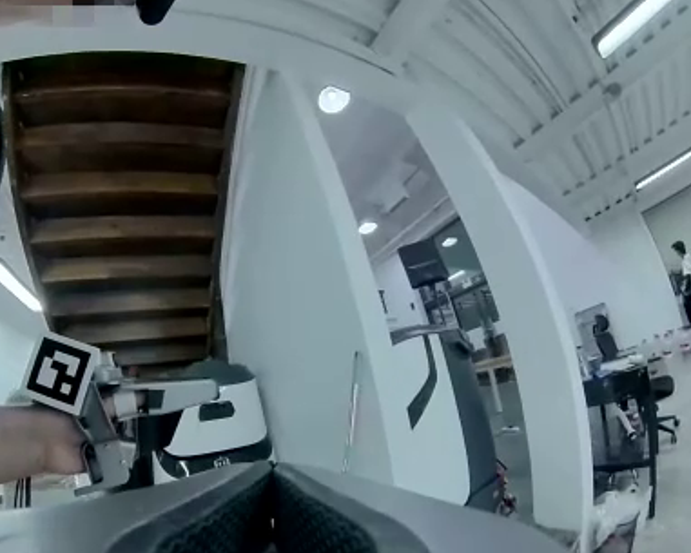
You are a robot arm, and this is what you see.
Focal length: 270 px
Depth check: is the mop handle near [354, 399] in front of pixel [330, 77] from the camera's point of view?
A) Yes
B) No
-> A)
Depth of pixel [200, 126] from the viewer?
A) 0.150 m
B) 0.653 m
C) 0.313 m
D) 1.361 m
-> D)
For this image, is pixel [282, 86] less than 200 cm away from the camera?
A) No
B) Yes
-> B)
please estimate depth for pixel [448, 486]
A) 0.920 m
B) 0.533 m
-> A)
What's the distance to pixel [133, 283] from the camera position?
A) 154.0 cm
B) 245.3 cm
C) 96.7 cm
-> A)
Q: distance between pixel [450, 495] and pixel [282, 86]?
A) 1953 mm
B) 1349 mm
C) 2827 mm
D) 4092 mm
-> A)
